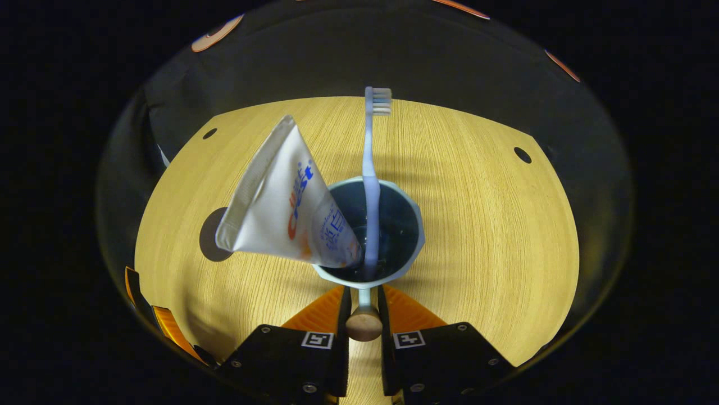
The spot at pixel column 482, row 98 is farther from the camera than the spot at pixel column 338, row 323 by 0.167 metres.
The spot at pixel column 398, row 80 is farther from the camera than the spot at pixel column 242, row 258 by 0.088 metres.
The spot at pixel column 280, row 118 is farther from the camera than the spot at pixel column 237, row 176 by 0.067 metres.
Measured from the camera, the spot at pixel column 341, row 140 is 0.267 metres away.
